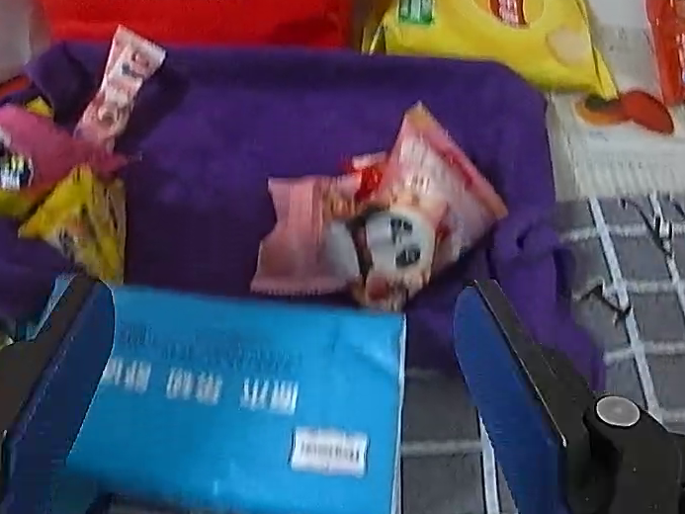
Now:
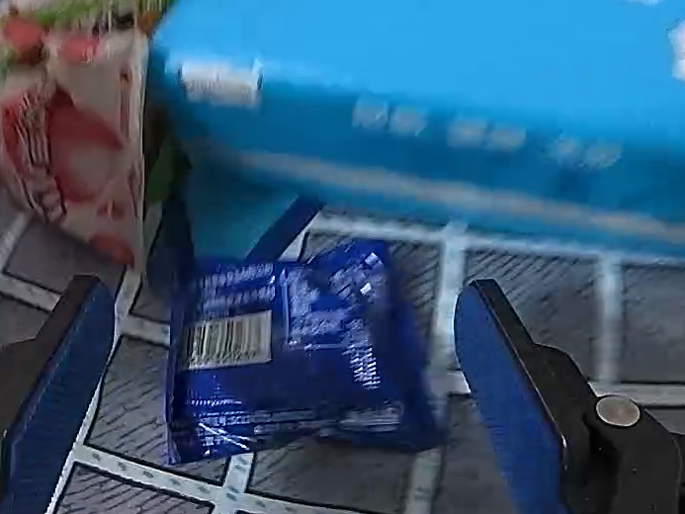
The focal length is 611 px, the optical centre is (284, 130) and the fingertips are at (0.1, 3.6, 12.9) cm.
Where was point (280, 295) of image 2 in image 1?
out of view
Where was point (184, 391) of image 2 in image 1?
out of view
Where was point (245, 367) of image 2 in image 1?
out of view
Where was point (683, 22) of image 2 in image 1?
[297, 430]
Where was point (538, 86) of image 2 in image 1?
[207, 473]
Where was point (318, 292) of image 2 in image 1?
out of view
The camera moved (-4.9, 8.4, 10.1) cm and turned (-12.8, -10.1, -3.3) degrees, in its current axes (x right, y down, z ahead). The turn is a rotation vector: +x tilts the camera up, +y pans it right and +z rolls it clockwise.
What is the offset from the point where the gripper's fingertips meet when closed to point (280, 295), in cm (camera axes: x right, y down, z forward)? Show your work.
In image 1: out of view, so can't triangulate
Depth by eye: about 14.0 cm
Right of the camera = (x - centre x) * depth / focal length = (280 - 284) * 14.0 / 611 = -0.1 cm
Down from the camera = (y - centre y) * depth / focal length = (295 - 130) * 14.0 / 611 = 3.8 cm
Offset = (right, down, depth) - fingertips = (-0.1, 3.8, 14.0) - (0.1, 3.6, 12.9) = (-0.2, 0.2, 1.1) cm
Between the fingers? maybe
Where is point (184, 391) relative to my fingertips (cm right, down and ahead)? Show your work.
In image 1: out of view, so can't triangulate
Depth by eye: about 13.3 cm
Right of the camera: about -2.4 cm
Down from the camera: about 6.1 cm
Offset = (right, down, depth) - fingertips = (-2.4, 6.1, 13.3) - (0.1, 3.6, 12.9) = (-2.5, 2.5, 0.4) cm
Between the fingers? no
